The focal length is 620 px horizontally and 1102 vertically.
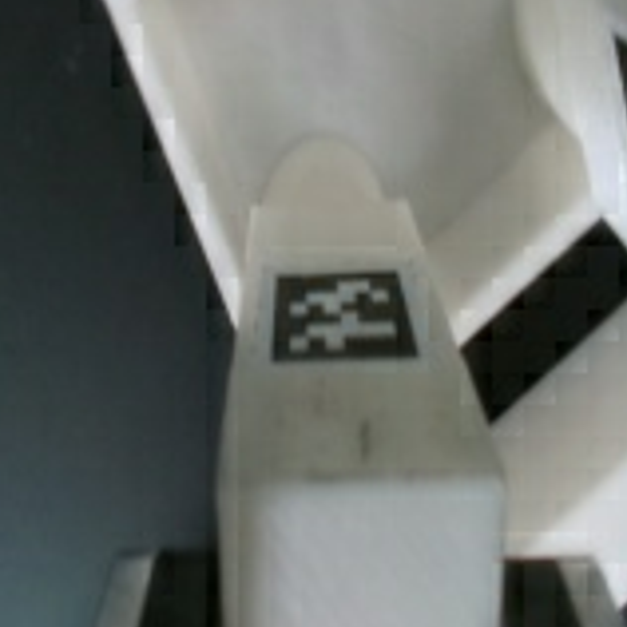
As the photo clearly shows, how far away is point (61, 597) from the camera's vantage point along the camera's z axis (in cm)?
17.5

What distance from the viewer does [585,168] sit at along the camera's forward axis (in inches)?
5.01

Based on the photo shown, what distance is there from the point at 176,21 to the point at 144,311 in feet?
0.140

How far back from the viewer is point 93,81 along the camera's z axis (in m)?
0.143

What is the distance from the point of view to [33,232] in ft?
0.495

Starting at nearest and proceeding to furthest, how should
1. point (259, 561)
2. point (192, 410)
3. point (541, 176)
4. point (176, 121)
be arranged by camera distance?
point (259, 561)
point (176, 121)
point (541, 176)
point (192, 410)

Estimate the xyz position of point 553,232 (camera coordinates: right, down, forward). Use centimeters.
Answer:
(4.8, -0.9, 12.5)

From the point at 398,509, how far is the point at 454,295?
74 millimetres

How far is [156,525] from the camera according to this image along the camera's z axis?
0.560ft

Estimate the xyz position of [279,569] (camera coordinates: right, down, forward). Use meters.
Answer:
(-0.004, 0.015, 0.067)

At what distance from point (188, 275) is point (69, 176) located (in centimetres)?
3.1

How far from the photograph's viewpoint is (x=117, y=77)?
5.64 inches

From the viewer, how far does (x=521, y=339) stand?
0.163 metres

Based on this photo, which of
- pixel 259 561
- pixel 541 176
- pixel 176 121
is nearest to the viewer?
pixel 259 561

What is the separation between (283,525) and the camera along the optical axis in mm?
66

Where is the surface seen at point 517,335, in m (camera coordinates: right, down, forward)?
(0.053, 0.003, 0.163)

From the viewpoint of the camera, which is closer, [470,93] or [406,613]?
[406,613]

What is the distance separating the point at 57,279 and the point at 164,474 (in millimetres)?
39

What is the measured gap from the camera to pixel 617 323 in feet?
0.505

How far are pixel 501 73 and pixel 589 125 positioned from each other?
3.2 centimetres
